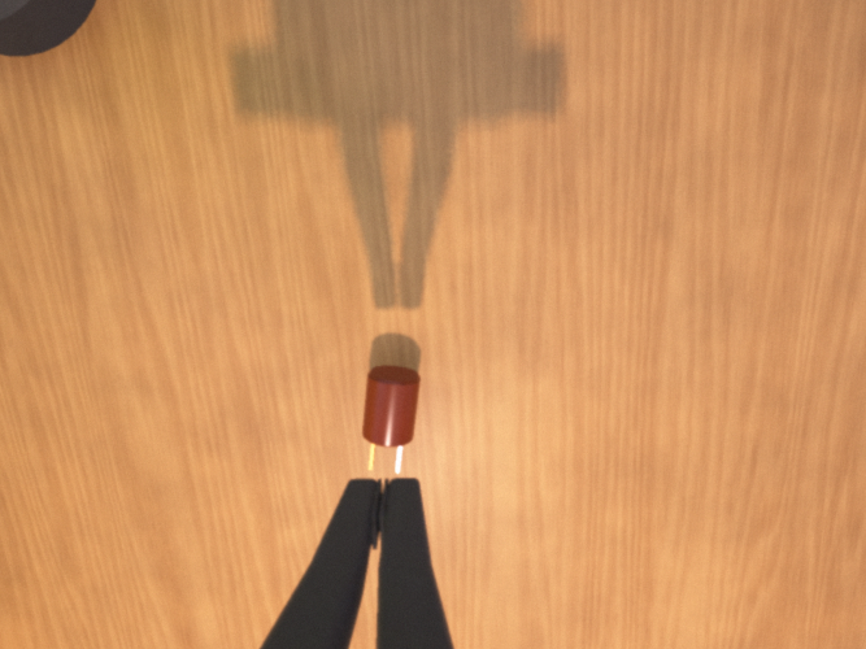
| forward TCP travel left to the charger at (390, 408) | 0.049m. |
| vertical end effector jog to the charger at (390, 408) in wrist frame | Up: 0.007m. |
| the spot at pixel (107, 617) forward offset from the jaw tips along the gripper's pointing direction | 0.083m. |
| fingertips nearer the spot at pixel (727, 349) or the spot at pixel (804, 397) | The spot at pixel (727, 349). |
